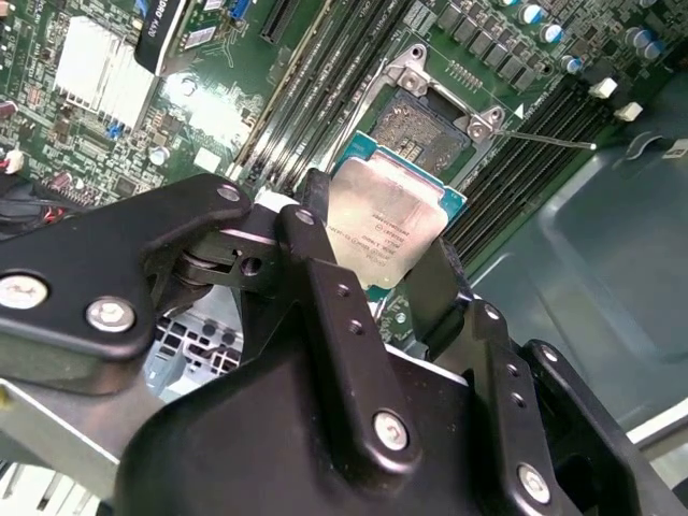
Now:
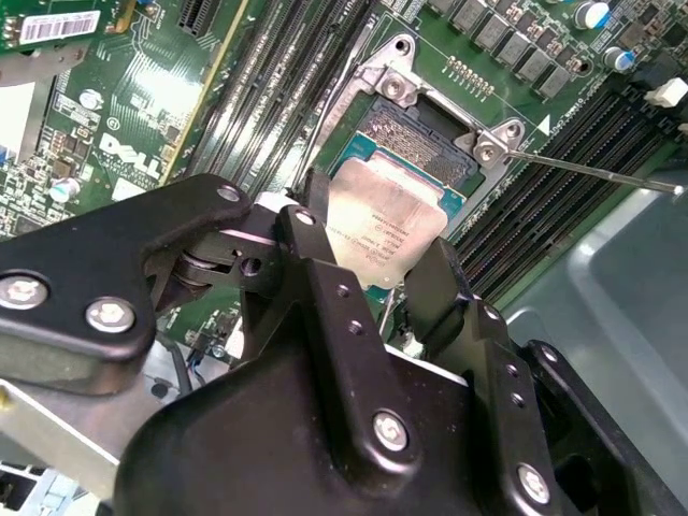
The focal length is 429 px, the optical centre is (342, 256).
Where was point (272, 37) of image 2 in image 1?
[325, 44]
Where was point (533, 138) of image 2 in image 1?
[511, 120]
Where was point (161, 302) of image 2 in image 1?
on the gripper
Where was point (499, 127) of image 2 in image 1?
[486, 112]
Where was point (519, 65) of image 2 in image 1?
[500, 67]
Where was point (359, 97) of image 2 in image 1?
[385, 88]
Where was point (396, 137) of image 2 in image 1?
[410, 118]
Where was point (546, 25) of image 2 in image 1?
[519, 39]
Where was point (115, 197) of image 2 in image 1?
[196, 162]
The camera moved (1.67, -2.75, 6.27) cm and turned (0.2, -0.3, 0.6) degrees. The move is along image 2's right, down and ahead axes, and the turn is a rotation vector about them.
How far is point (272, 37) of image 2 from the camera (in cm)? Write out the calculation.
Match in image 1: (325, 44)
Lens distortion: small
Corrected for the turn = (325, 44) rotated by (-0.2, 0.3, -0.6) degrees = (325, 46)
Disparity in x = 325 - 272 = 53 px
Pixels from centre = 325 - 342 = -17 px
Depth = (focal length * move right - pixels from centre * move ahead) / disparity = (429 * 1.67 - (-17) * 6.27) / 53 = (716.43 - (-106.59)) / 53 = 823.02 / 53 = 15.5 cm
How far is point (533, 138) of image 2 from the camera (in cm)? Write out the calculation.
Match in image 1: (511, 120)
Lens distortion: small
Corrected for the turn = (511, 120) rotated by (-0.2, 0.3, -0.6) degrees = (512, 120)
Disparity in x = 512 - 533 = -21 px
Pixels from centre = 512 - 342 = 170 px
Depth = (focal length * move right - pixels from centre * move ahead) / disparity = (429 * 1.67 - 170 * 6.27) / (-21) = (716.43 - 1065.9) / (-21) = -349.47 / (-21) = 16.6 cm
